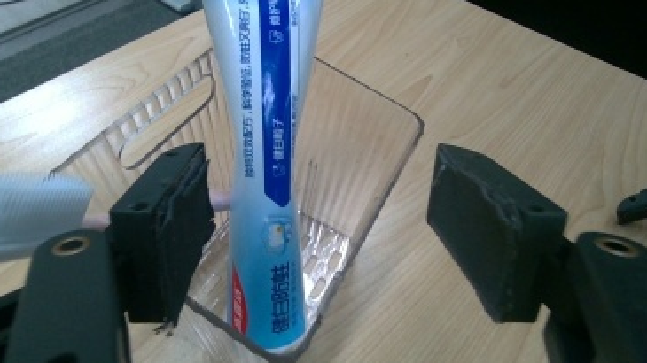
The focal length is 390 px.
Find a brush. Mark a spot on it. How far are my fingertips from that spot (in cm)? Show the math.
Where the fingertips would meet: at (330, 184), depth ≈ 11.2 cm
Brush: at (20, 208), depth ≈ 7.6 cm
Forward = object depth - fingertip depth = 7.6 - 11.2 = -3.6 cm
Right of the fingertips ≈ -6.4 cm
Down from the fingertips ≈ 0.4 cm
Total distance = sqrt(forward^2 + right^2 + down^2) = sqrt((-3.6)^2 + (-6.4)^2 + 0.4^2) = 7.4 cm
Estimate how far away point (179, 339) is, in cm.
19.7
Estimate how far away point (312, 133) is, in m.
0.19
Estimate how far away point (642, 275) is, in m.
0.06
